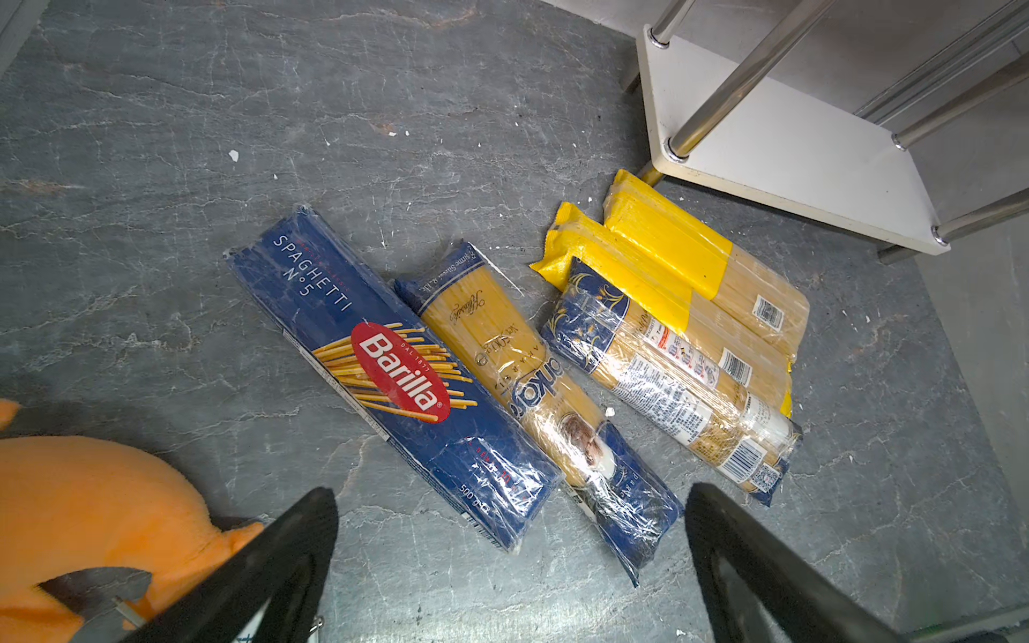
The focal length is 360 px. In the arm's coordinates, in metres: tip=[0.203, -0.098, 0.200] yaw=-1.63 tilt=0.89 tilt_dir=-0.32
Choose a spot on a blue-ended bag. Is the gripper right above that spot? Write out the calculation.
Blue-ended bag: at (535, 400)
Spot straight below the gripper: (436, 483)
Gap right in the image ≈ 0.071 m
Gap up in the image ≈ 0.052 m
Image right, in the arm's axes = (cos(yaw), sin(yaw)) = (cos(-1.63), sin(-1.63)) = (-0.059, -0.998)
Image up, in the arm's axes = (-sin(yaw), cos(yaw)) = (0.998, -0.059)
Move = gap right × image right + gap up × image up = 0.071 × (-0.059, -0.998) + 0.052 × (0.998, -0.059) = (0.048, -0.074) m
Goal = tip + move = (0.203, -0.098) + (0.048, -0.074) = (0.251, -0.172) m
Distance to move = √(0.048² + (-0.074)²) = 0.088 m
Lined up (within 0.02 m)? 0.088 ≥ 0.02, so no
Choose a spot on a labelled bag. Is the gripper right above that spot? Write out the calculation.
Labelled bag: at (667, 383)
Spot straight below the gripper: (436, 483)
Gap right in the image ≈ 0.197 m
Gap up in the image ≈ 0.071 m
Image right, in the arm's axes = (cos(yaw), sin(yaw)) = (cos(-1.63), sin(-1.63)) = (-0.059, -0.998)
Image up, in the arm's axes = (-sin(yaw), cos(yaw)) = (0.998, -0.059)
Move = gap right × image right + gap up × image up = 0.197 × (-0.059, -0.998) + 0.071 × (0.998, -0.059) = (0.059, -0.201) m
Goal = tip + move = (0.203, -0.098) + (0.059, -0.201) = (0.262, -0.299) m
Distance to move = √(0.059² + (-0.201)²) = 0.209 m
Lined up (within 0.02 m)? 0.209 ≥ 0.02, so no
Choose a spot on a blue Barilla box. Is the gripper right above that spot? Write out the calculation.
Blue Barilla box: at (389, 368)
Spot straight below the gripper: (436, 483)
Gap right in the image ≈ -0.037 m
Gap up in the image ≈ 0.066 m
Image right, in the arm's axes = (cos(yaw), sin(yaw)) = (cos(-1.63), sin(-1.63)) = (-0.059, -0.998)
Image up, in the arm's axes = (-sin(yaw), cos(yaw)) = (0.998, -0.059)
Move = gap right × image right + gap up × image up = -0.037 × (-0.059, -0.998) + 0.066 × (0.998, -0.059) = (0.068, 0.033) m
Goal = tip + move = (0.203, -0.098) + (0.068, 0.033) = (0.271, -0.065) m
Distance to move = √(0.068² + 0.033²) = 0.076 m
Lined up (within 0.02 m)? 0.076 ≥ 0.02, so no
